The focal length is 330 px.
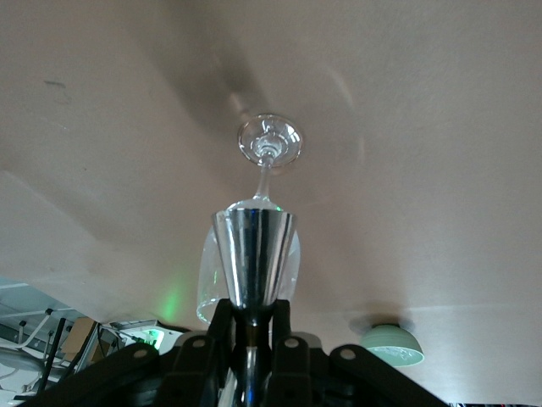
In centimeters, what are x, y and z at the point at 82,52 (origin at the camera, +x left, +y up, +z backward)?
(17.4, 14.0, -29.7)

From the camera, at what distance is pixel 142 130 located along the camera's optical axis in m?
0.358

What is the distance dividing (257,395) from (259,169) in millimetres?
277

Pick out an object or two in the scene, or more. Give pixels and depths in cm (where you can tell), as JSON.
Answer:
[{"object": "glass", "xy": [269, 141]}, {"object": "jigger", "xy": [255, 249], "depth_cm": 14.0}]

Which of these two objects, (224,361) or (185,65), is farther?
(185,65)

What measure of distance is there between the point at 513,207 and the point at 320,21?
1.047 feet

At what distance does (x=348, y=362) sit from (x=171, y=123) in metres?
0.308

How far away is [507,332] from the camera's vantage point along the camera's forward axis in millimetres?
663

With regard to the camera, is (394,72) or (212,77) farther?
(212,77)

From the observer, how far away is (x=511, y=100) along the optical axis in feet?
0.948

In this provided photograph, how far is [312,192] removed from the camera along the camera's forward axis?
0.407 m

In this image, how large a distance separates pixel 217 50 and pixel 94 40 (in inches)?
4.32

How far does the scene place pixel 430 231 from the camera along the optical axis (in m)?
0.440

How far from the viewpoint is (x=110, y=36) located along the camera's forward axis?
28.2cm

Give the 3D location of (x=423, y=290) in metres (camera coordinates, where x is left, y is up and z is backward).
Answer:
(-0.259, -0.144, -0.564)

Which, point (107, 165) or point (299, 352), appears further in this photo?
point (107, 165)

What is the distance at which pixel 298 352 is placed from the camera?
11.3 cm

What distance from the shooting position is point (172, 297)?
2.281 feet
